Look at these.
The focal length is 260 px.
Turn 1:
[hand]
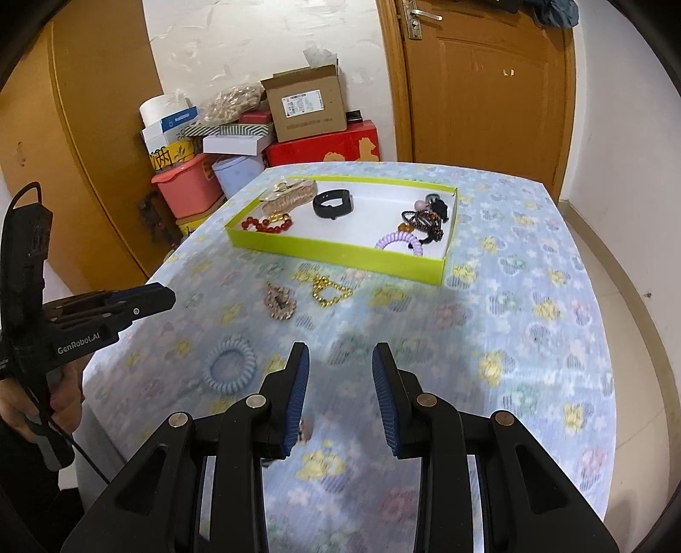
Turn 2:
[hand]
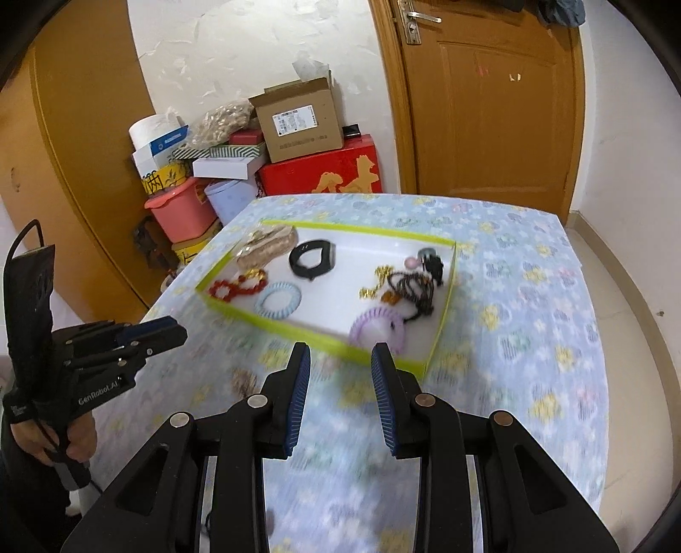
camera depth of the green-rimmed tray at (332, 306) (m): 0.272
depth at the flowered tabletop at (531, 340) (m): 0.192
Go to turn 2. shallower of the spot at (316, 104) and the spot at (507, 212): spot at (507, 212)
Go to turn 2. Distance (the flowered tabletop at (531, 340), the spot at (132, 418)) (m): 0.436
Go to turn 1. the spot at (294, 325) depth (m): 0.234
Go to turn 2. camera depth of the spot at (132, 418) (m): 0.205
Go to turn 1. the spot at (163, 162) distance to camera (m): 0.718
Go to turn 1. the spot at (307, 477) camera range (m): 0.141
